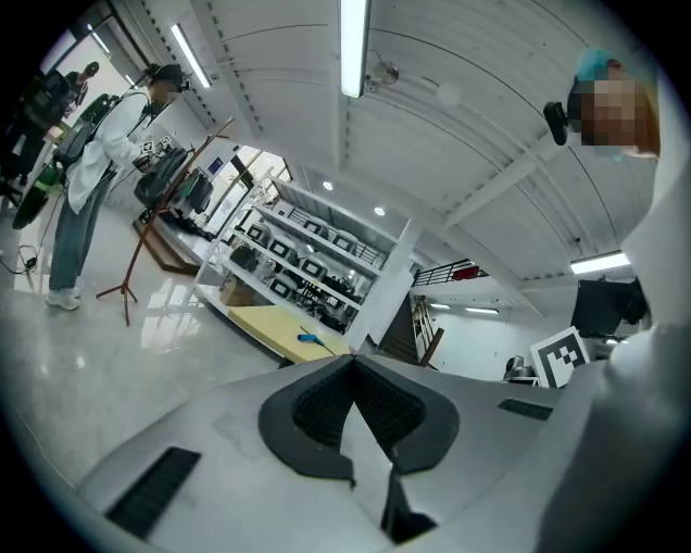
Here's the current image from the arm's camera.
[request] At what distance from the camera does the spot at pixel (381, 300) appear? Give it in metres. Tell me briefly.
[reply] About 2.12 m.
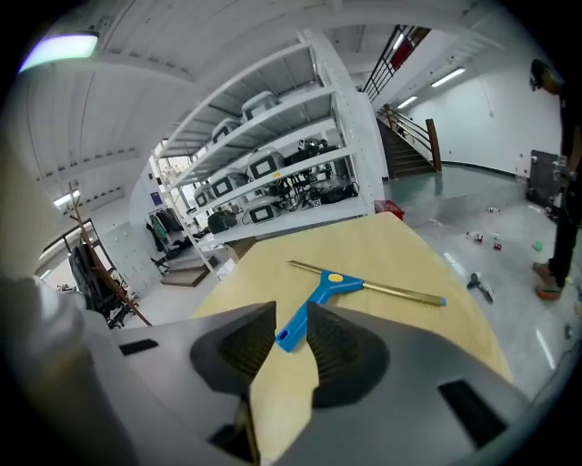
[request] At what distance from the camera does the spot at pixel (236, 288) appear? Give it in metres. Tell me briefly.
[reply] About 0.37 m.
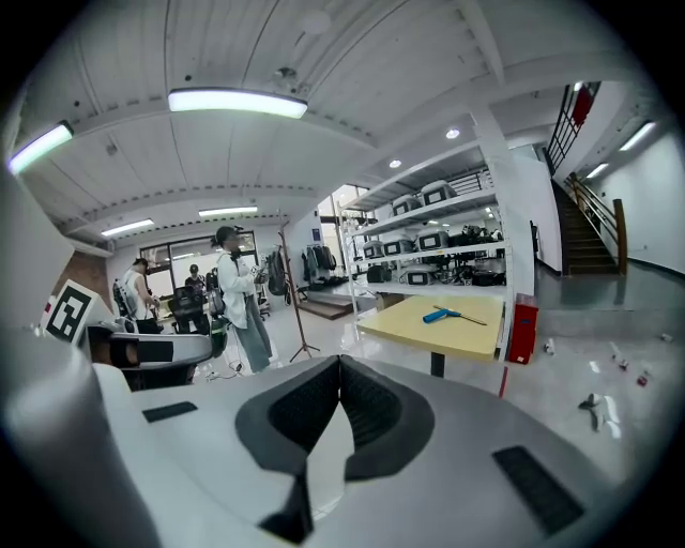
[request] At what distance from the camera does the spot at pixel (194, 233) appear? Give it in metres. Tell me briefly.
[reply] About 3.45 m.
